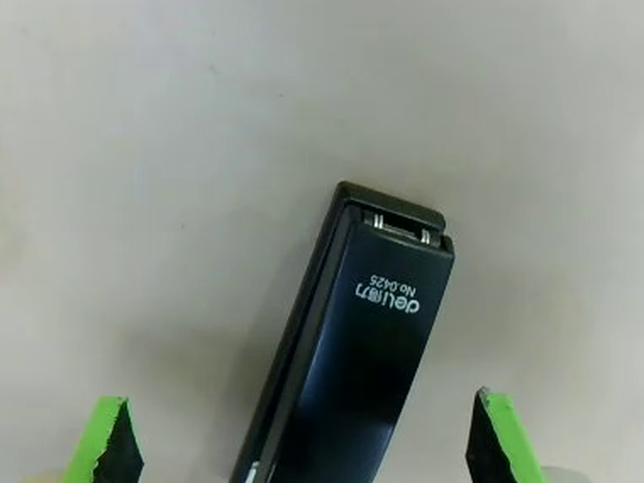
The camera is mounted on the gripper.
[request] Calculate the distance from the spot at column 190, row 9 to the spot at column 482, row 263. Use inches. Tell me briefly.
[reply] About 4.4 inches apart.
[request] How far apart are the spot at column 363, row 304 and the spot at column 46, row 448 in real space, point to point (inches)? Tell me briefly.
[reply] The distance is about 5.7 inches.
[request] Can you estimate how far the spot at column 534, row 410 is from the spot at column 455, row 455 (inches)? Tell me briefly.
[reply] About 1.3 inches.
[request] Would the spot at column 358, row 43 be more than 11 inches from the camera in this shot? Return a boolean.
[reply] False
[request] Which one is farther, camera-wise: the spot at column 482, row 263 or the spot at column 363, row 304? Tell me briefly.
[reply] The spot at column 482, row 263 sits farther back.
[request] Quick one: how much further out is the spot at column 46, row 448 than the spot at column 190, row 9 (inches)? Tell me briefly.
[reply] Roughly 2.0 inches farther from the camera.
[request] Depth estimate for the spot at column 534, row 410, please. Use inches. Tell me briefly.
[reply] Close to 8.0 inches.
